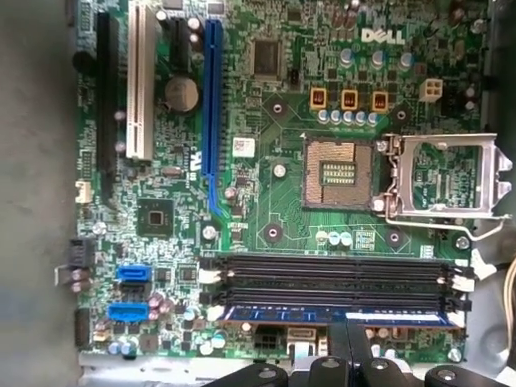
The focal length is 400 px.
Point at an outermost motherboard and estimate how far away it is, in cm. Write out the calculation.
Pixel: (249, 219)
Endpoints: (77, 168), (483, 174)
Size in the image = sqrt((483 - 77)**2 + (174 - 168)**2) = 406 px
Physical size ~ 24.2 cm
Depth = focal length * physical size / size in the image = 400 * 24.2 / 406 = 23.8 cm
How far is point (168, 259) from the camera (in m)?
0.242
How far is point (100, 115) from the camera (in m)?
0.227
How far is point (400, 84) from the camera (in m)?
0.238
